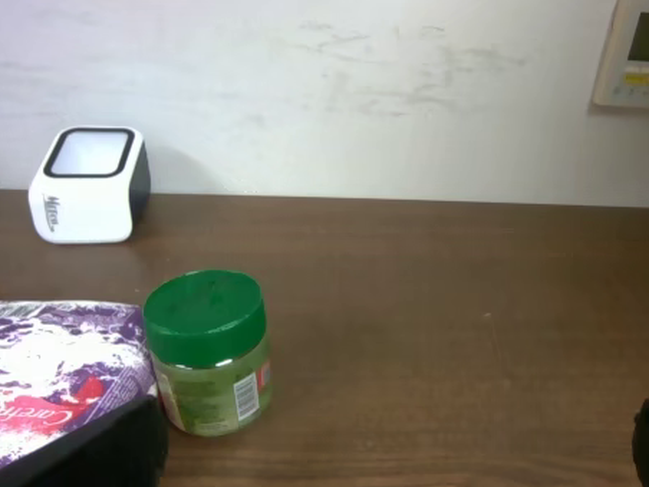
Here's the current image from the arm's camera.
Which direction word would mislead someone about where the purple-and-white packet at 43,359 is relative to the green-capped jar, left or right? right
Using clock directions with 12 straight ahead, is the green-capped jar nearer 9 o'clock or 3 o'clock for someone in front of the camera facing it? 3 o'clock
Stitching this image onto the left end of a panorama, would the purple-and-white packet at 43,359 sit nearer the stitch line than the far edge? no
